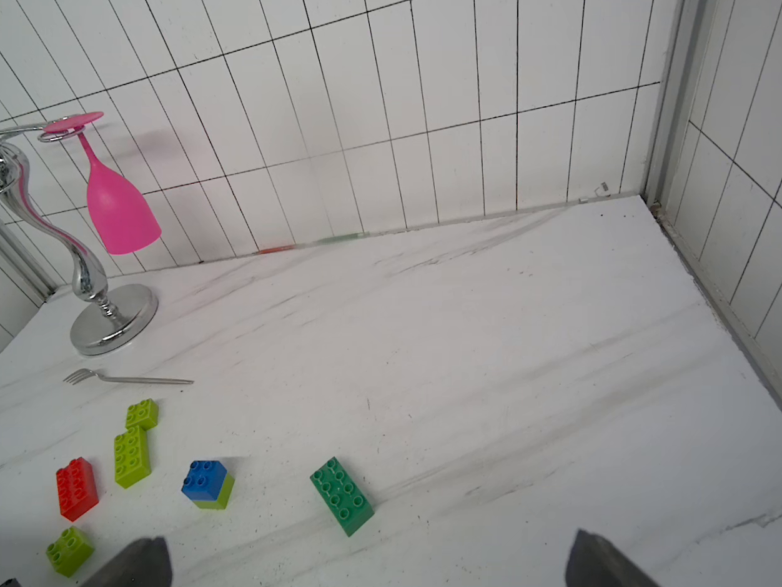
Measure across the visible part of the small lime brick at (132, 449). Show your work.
Actual size ≈ 6.5 cm
Edge pixels: (132, 428), (133, 484)
Apparent size = √((133 − 132)² + (484 − 428)²) = 56 px
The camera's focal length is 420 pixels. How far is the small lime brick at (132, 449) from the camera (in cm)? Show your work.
Depth = focal length × actual size / apparent size = 420 × 6.5 / 56 = 48.8 cm
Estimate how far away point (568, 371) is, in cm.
45.4
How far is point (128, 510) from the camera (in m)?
0.47
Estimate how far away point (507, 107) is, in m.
0.59
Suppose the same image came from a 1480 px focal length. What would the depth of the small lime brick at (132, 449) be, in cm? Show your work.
Depth = focal length × actual size / apparent size = 1480 × 6.5 / 56 = 171.8 cm
